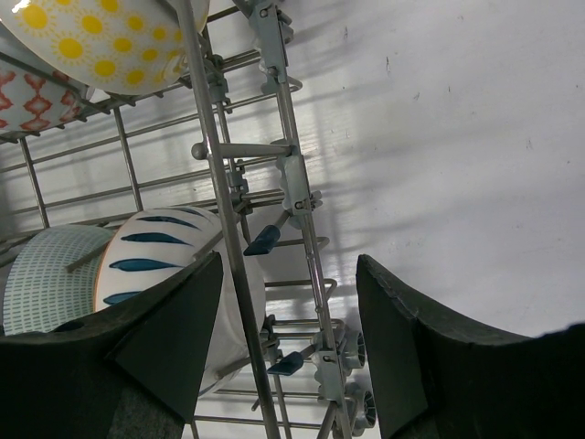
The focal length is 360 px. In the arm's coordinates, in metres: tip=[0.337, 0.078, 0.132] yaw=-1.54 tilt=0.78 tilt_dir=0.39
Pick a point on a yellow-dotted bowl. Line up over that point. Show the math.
Yellow-dotted bowl: pixel (119, 46)
Where the gripper would land: (287, 262)
Offset right in the picture ≈ -0.086 m
Offset up in the picture ≈ 0.096 m
Picture right, in the arm's axes = (cos(yaw), sin(yaw)) = (cos(-1.54), sin(-1.54)) = (0.031, -1.000)
Picture up, in the arm's axes = (-sin(yaw), cos(yaw)) = (1.000, 0.031)
Move = offset right × picture right + offset up × picture up = -0.086 × (0.031, -1.000) + 0.096 × (1.000, 0.031) = (0.093, 0.089) m
Goal = tip + move = (0.337, 0.078) + (0.093, 0.089) = (0.430, 0.167) m
Distance to move = √(0.093² + 0.089²) = 0.129 m
Lined up before moving (within 0.02 m)? 0.129 ≥ 0.02, so no
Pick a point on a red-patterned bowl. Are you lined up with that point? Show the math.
Red-patterned bowl: pixel (35, 104)
Where the gripper would land: (287, 262)
Offset right in the picture ≈ -0.180 m
Offset up in the picture ≈ 0.078 m
Picture right, in the arm's axes = (cos(yaw), sin(yaw)) = (cos(-1.54), sin(-1.54)) = (0.031, -1.000)
Picture up, in the arm's axes = (-sin(yaw), cos(yaw)) = (1.000, 0.031)
Move = offset right × picture right + offset up × picture up = -0.180 × (0.031, -1.000) + 0.078 × (1.000, 0.031) = (0.072, 0.182) m
Goal = tip + move = (0.337, 0.078) + (0.072, 0.182) = (0.409, 0.260) m
Distance to move = √(0.072² + 0.182²) = 0.196 m
Lined up (within 0.02 m)? 0.196 ≥ 0.02, so no
